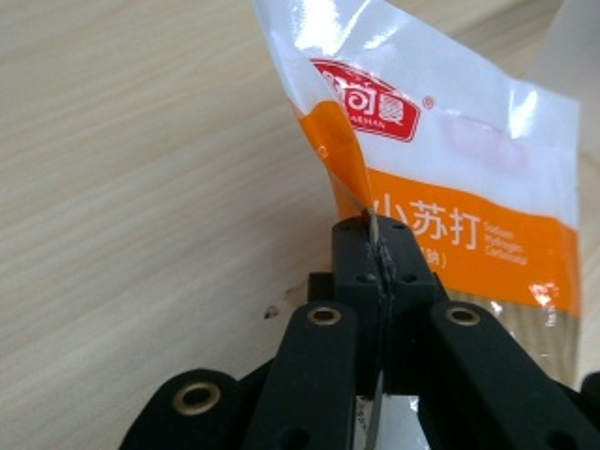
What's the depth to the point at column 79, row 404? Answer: approximately 5.9 inches
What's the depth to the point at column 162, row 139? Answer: approximately 8.0 inches
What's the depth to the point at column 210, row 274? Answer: approximately 6.8 inches
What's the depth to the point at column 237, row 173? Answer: approximately 7.8 inches
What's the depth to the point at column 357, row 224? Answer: approximately 4.4 inches
